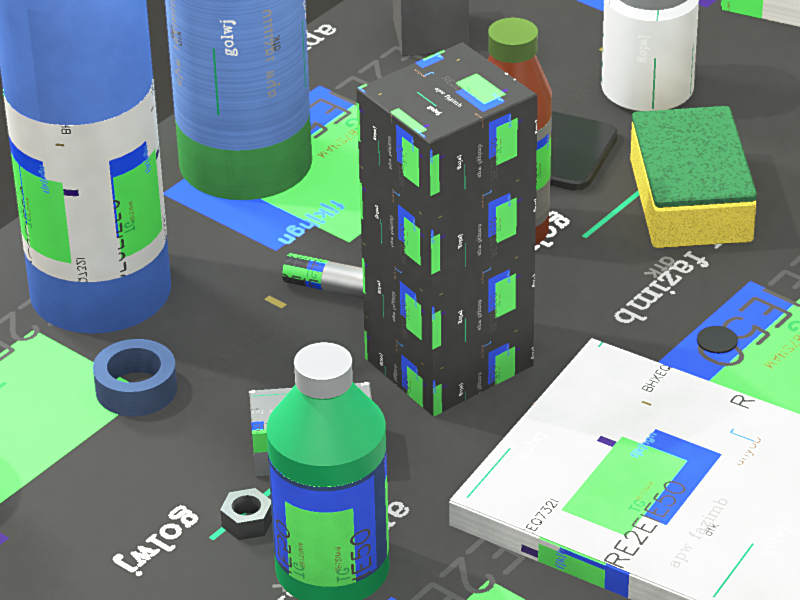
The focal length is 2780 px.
Query: Determine whether the nut at [248, 522] is wider than 0.058ft.
Result: yep
Query: is the roll of tape at [135, 392] thinner than 0.3ft across
Result: yep
Query: how far the roll of tape at [135, 392] from the bottle at [328, 482]
(Unit: feet) Answer in a sentence.
Result: My estimate is 0.7ft.
